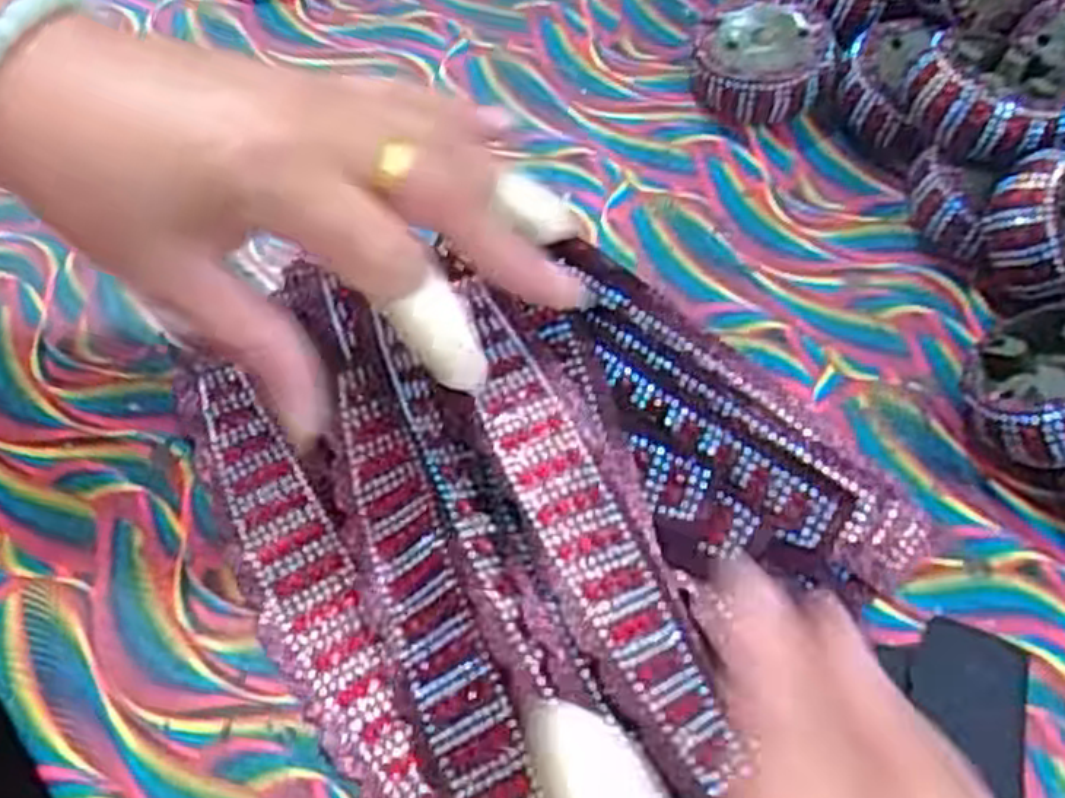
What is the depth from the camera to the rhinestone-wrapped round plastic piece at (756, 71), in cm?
42.3
